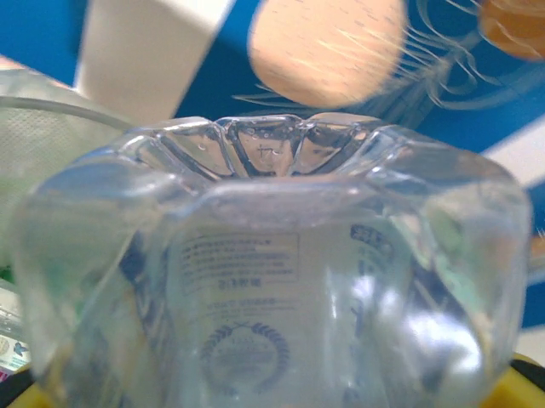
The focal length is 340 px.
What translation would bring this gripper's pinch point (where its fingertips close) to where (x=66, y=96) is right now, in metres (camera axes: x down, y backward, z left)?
(-0.115, -0.153, 0.155)

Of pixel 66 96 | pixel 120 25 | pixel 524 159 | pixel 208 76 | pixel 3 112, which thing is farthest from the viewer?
pixel 524 159

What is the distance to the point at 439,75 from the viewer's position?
40.0 centimetres

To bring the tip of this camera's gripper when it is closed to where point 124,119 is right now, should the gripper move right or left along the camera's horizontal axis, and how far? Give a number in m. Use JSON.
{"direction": "left", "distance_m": 0.122}

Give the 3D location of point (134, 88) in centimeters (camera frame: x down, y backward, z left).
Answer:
(-15.0, -43.3, 18.1)

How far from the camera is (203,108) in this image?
1.490 feet

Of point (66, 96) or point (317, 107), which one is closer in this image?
point (66, 96)

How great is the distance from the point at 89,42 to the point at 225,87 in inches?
6.38

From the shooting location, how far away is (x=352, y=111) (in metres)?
0.449

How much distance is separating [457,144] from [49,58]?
55.5cm

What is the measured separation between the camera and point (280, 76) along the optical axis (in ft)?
1.348

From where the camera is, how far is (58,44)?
387 mm

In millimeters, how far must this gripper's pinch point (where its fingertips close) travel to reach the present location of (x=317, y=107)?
393

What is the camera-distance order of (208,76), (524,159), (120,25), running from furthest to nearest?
(524,159) > (208,76) > (120,25)

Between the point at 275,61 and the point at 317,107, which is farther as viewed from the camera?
the point at 317,107

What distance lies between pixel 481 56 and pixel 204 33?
0.315 meters

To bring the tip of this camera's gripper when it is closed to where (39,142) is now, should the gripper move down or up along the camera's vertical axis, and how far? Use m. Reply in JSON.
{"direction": "up", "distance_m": 0.082}

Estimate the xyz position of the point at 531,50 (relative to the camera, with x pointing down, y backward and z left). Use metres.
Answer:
(-0.171, -0.369, -0.288)

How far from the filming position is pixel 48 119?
0.242 m

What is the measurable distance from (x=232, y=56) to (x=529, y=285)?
80.7 centimetres

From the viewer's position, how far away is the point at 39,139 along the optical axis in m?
0.251

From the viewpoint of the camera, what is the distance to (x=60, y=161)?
0.903ft

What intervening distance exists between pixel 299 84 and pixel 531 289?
724 mm

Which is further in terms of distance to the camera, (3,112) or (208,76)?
(208,76)

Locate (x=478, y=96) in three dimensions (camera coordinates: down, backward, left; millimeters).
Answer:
(-136, -420, -260)

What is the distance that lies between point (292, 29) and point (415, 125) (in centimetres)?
21.8

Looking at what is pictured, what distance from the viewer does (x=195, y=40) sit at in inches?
14.85
